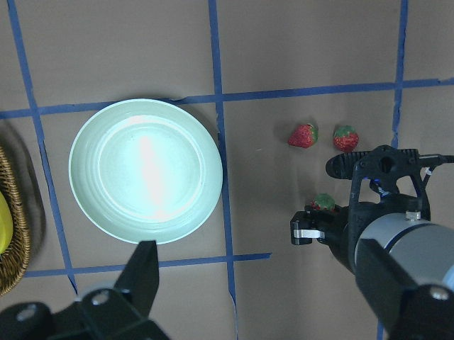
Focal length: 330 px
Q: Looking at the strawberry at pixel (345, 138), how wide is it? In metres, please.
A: 0.031
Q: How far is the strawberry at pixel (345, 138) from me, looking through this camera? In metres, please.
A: 0.426
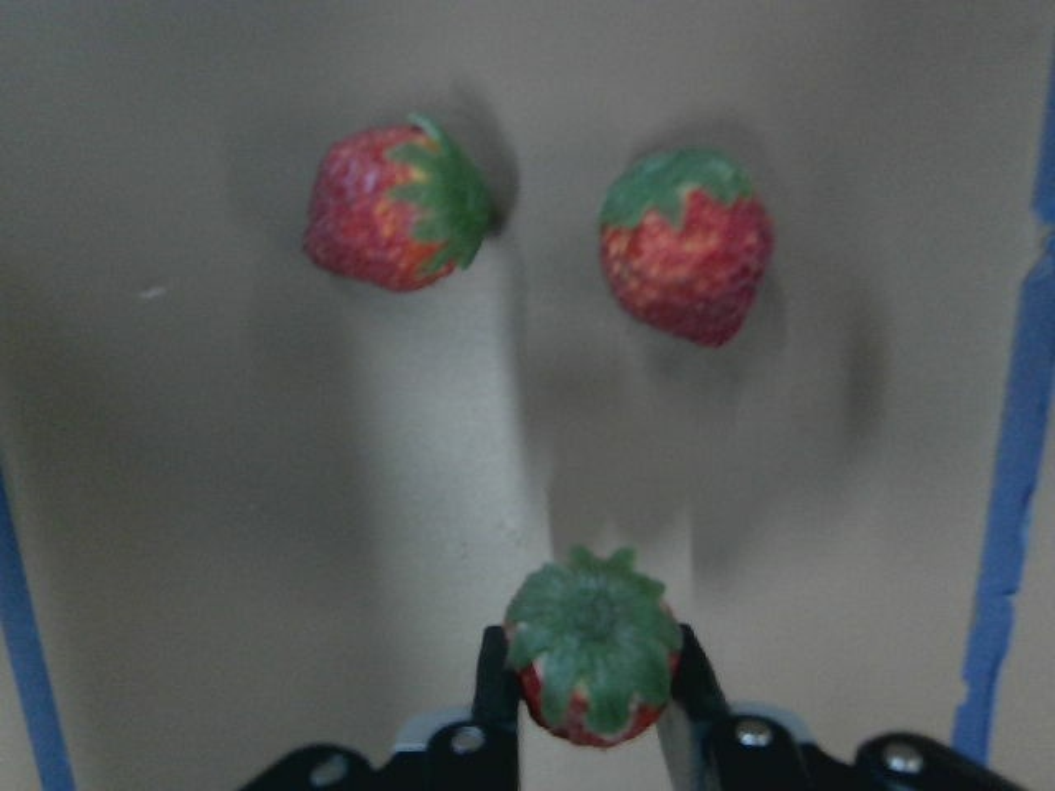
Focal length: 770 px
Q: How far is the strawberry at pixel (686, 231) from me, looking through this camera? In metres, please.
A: 0.129
